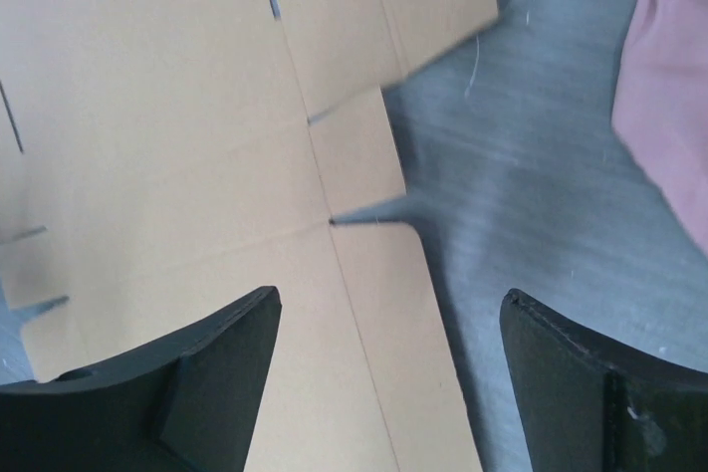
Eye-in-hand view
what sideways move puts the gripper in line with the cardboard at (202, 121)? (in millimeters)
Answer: left 118
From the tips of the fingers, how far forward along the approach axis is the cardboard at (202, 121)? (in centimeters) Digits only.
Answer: 15.1
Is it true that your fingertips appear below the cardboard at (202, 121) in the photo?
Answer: yes
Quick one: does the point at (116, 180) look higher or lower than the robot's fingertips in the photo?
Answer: higher
